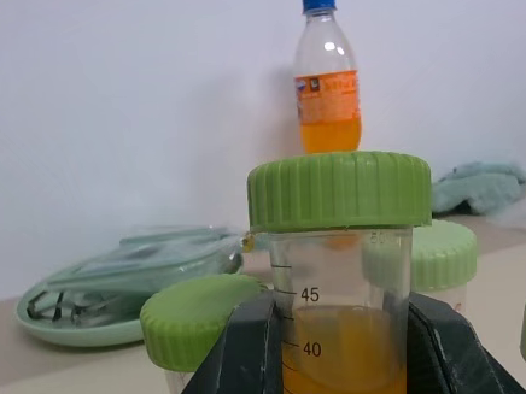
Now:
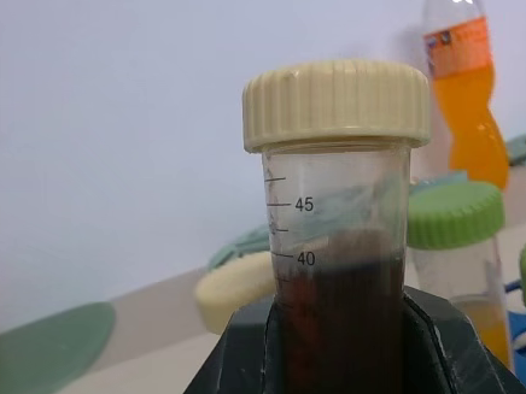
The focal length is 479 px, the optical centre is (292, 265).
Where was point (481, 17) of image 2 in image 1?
[352, 70]
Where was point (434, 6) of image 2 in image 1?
[307, 50]
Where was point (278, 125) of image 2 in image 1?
moved
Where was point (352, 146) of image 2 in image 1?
moved
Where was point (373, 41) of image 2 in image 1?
[244, 75]
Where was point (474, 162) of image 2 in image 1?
hidden
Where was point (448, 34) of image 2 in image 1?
[317, 81]
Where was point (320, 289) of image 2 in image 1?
moved
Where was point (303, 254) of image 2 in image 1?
moved
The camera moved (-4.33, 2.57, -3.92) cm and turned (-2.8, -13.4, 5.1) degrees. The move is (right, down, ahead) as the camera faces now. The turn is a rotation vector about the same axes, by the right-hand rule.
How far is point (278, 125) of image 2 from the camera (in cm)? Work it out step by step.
In image 1: it moved, so can't triangulate
Depth by eye ≈ 7.5 cm
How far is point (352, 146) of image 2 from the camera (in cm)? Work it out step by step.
In image 1: it moved, so can't triangulate
Depth by eye ≈ 7.4 cm
